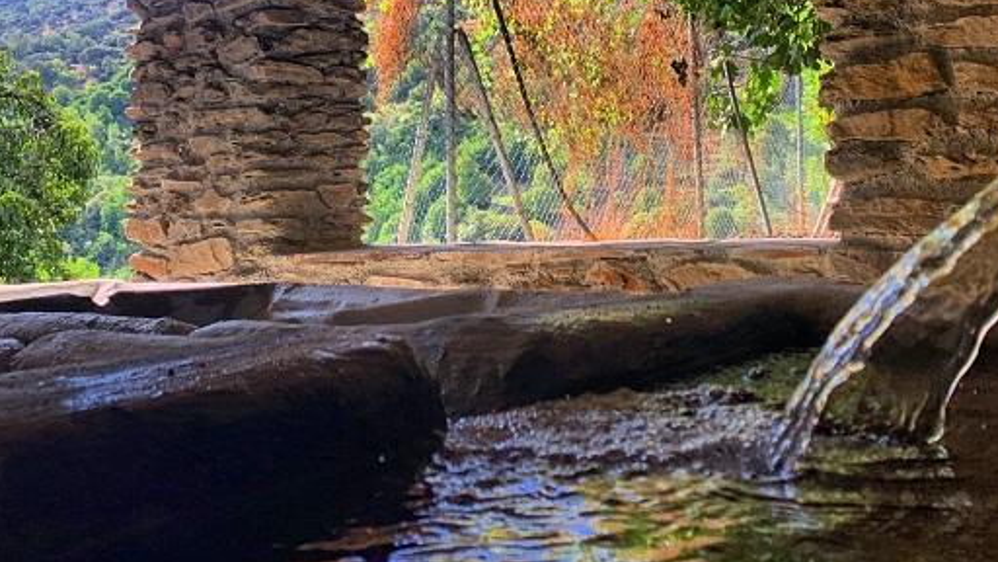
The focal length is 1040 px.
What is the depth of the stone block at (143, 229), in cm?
494.3
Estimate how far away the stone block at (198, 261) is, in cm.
466.0
